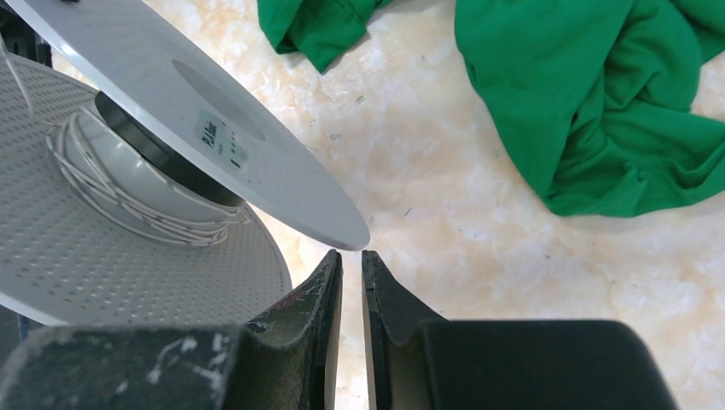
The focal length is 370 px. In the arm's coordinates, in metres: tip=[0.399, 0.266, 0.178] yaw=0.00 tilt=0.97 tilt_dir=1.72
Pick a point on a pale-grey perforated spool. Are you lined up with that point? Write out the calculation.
Pale-grey perforated spool: at (86, 273)
Where the gripper would land if it went straight down: (398, 247)
Offset right in the image: about -0.081 m
Offset up in the image: about -0.004 m
Image right, in the arm's axes = (cos(yaw), sin(yaw)) = (cos(0.00), sin(0.00)) = (1.000, 0.000)
Image up, in the arm's axes = (-sin(yaw), cos(yaw)) = (0.000, 1.000)
Move = offset right * image right + offset up * image up = -0.081 * (1.000, 0.000) + (-0.004) * (0.000, 1.000) = (-0.081, -0.004) m
New position = tip + move = (0.399, 0.266) + (-0.081, -0.004) = (0.318, 0.262) m
Distance to move = sqrt((-0.081)^2 + (-0.004)^2) = 0.081 m
Lined up (within 0.02 m)? 0.081 >= 0.02, so no
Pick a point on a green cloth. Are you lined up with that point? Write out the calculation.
Green cloth: at (582, 67)
Where the gripper would land if it went straight down: (398, 247)
Offset right in the image: about 0.125 m
Offset up in the image: about 0.117 m
Image right, in the arm's axes = (cos(yaw), sin(yaw)) = (cos(0.00), sin(0.00)) = (1.000, 0.000)
Image up, in the arm's axes = (-sin(yaw), cos(yaw)) = (0.000, 1.000)
Move = offset right * image right + offset up * image up = 0.125 * (1.000, 0.000) + 0.117 * (0.000, 1.000) = (0.125, 0.117) m
New position = tip + move = (0.399, 0.266) + (0.125, 0.117) = (0.524, 0.383) m
Distance to move = sqrt(0.125^2 + 0.117^2) = 0.171 m
Lined up (within 0.02 m)? 0.171 >= 0.02, so no
